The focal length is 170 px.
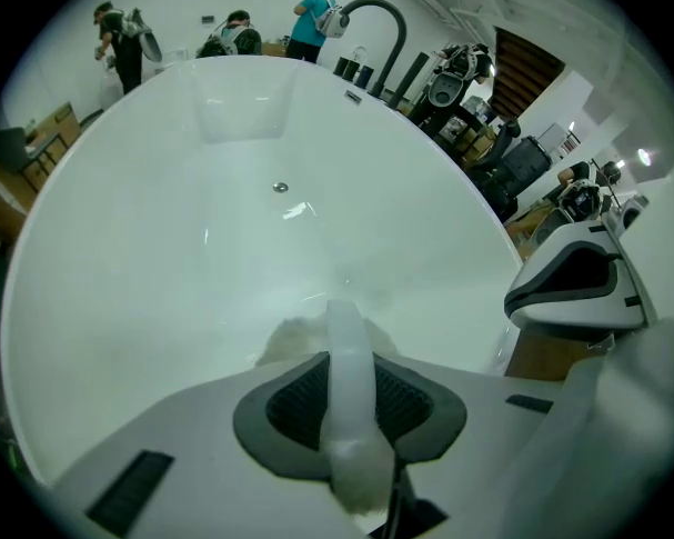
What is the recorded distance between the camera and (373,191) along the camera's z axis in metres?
0.454

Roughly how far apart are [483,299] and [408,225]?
244 millimetres

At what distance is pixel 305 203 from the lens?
2.204 ft

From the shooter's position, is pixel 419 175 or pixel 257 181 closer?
pixel 419 175

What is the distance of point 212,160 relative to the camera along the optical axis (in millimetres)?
618

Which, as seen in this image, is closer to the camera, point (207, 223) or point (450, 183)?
point (450, 183)

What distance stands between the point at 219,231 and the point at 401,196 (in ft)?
1.911

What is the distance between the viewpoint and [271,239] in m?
0.561

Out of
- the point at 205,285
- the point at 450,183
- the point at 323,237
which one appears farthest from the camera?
the point at 323,237

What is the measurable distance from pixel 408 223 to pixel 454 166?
0.571 feet

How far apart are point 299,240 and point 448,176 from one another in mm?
486

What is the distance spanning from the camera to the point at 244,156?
2.271 feet

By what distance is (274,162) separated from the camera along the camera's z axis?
73.0cm

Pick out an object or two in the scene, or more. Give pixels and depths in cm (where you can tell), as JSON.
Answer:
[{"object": "drain", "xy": [280, 188], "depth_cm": 67.3}, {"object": "black faucet", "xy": [402, 35]}, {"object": "cloth", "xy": [303, 339]}]

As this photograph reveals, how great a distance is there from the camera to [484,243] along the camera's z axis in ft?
0.863

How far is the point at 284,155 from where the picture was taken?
0.776 metres

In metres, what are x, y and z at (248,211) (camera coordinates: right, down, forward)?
(-0.335, -0.218, 0.577)

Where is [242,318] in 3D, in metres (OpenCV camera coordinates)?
(-0.266, 0.137, 0.430)
